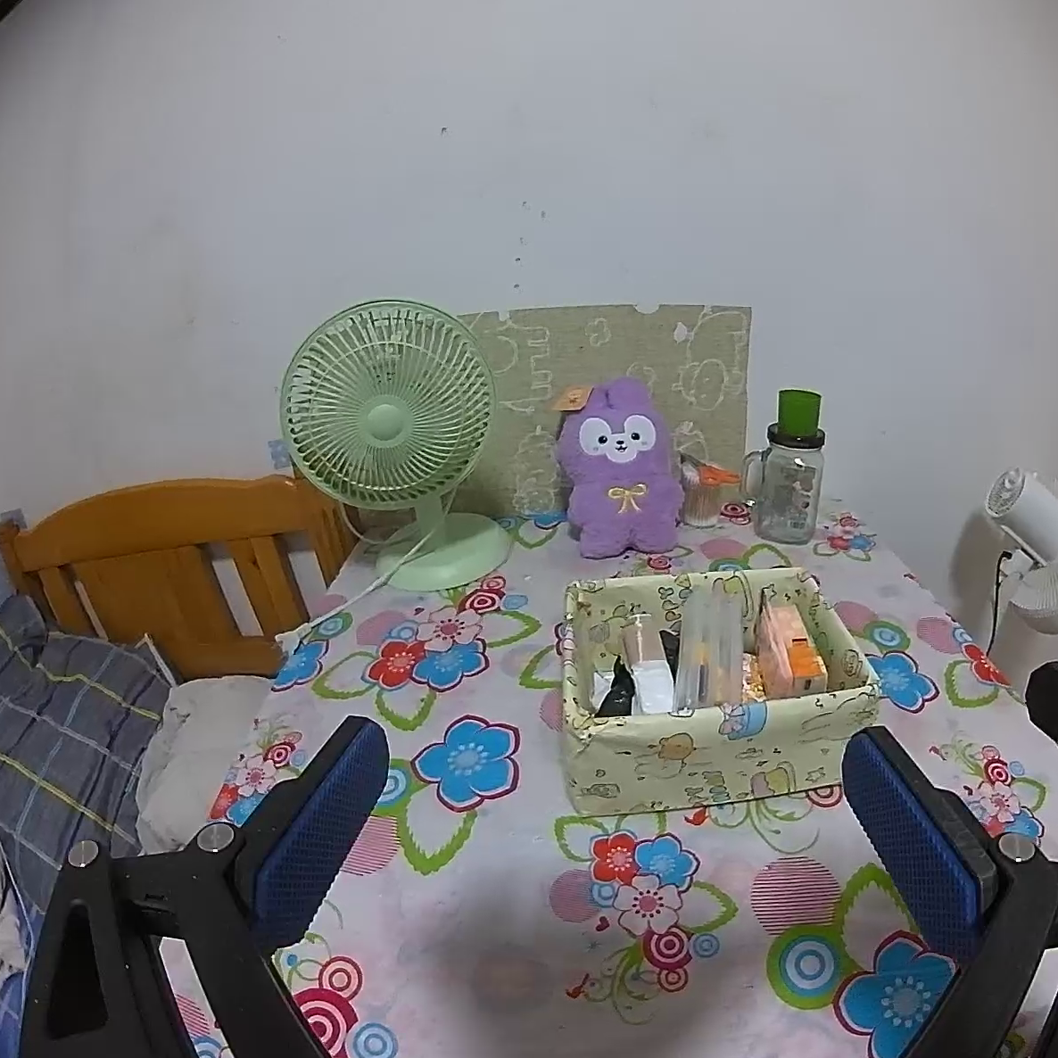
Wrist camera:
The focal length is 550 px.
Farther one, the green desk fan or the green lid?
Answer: the green lid
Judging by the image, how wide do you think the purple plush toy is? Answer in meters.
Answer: 0.130 m
